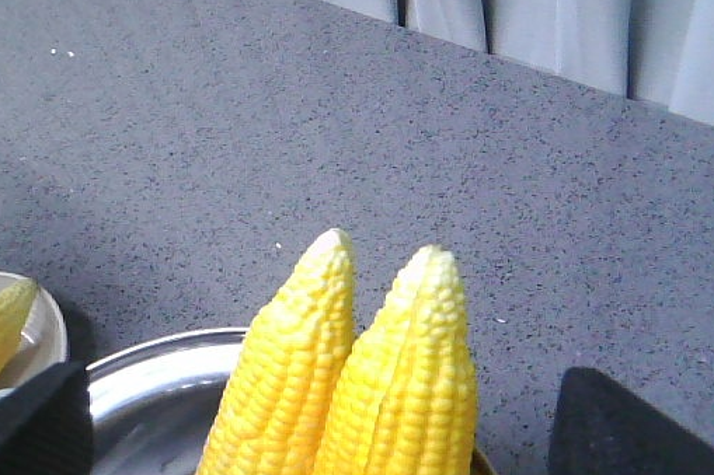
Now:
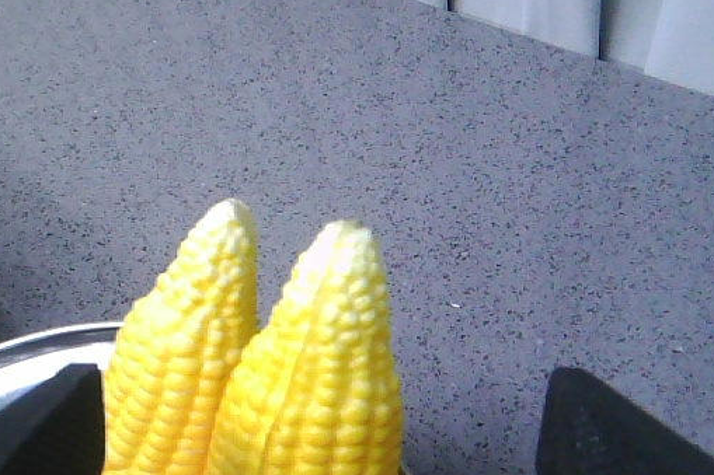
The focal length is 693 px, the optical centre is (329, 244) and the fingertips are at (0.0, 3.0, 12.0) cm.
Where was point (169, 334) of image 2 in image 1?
[291, 333]
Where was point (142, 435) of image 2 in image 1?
[271, 411]
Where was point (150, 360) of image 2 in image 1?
[278, 353]
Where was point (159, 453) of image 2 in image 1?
[283, 425]
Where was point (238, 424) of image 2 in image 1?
[356, 397]
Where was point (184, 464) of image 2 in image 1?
[302, 435]
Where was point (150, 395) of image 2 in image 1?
[278, 380]
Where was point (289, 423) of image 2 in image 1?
[396, 396]
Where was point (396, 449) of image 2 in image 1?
[472, 420]
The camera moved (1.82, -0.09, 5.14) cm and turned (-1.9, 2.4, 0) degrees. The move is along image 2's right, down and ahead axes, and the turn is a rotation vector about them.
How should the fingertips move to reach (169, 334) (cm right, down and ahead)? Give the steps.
In image 1: (291, 333)
Lens distortion: small
Corrected for the turn = (291, 333) rotated by (1.9, -2.4, 0) degrees = (262, 310)
Parallax in x = 262 - 169 = 93 px
Pixels from centre = 262 - 329 = -67 px
Depth = (focal length · move right - pixels from centre · move ahead) / parallax = (693 · 1.82 - (-67) · 5.14) / 93 = (1261.26 - (-344.38)) / 93 = 1605.64 / 93 = 17.3 cm
Right of the camera = (x - centre x) · depth / focal length = (169 - 329) · 17.3 / 693 = -4.0 cm
Down from the camera = (y - centre y) · depth / focal length = (334 - 244) · 17.3 / 693 = 2.2 cm
Offset = (right, down, depth) - fingertips = (-4.0, 2.2, 17.3) - (0.0, 3.0, 12.0) = (-4.0, -0.8, 5.3) cm
Between the fingers? no
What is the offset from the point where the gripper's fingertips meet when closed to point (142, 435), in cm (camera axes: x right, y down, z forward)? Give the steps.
In image 1: (271, 411)
Lens distortion: small
Corrected for the turn = (271, 411) rotated by (1.9, -2.4, 0) degrees = (242, 388)
Parallax in x = 242 - 142 = 100 px
Pixels from centre = 242 - 329 = -87 px
Depth = (focal length · move right - pixels from centre · move ahead) / parallax = (693 · 1.82 - (-87) · 5.14) / 100 = (1261.26 - (-447.18)) / 100 = 1708.44 / 100 = 17.1 cm
Right of the camera = (x - centre x) · depth / focal length = (142 - 329) · 17.1 / 693 = -4.6 cm
Down from the camera = (y - centre y) · depth / focal length = (435 - 244) · 17.1 / 693 = 4.7 cm
Offset = (right, down, depth) - fingertips = (-4.6, 4.7, 17.1) - (0.0, 3.0, 12.0) = (-4.6, 1.7, 5.1) cm
Between the fingers? no
